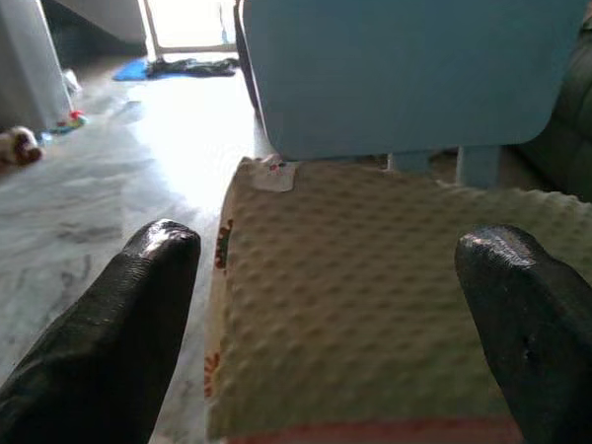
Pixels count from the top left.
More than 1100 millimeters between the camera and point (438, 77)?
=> No.
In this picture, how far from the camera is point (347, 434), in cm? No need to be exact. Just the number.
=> 32
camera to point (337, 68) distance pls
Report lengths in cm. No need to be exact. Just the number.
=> 42
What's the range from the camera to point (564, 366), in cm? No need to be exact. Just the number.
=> 6
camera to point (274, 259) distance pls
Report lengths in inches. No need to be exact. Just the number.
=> 15
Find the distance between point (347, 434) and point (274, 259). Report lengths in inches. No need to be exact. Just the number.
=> 6
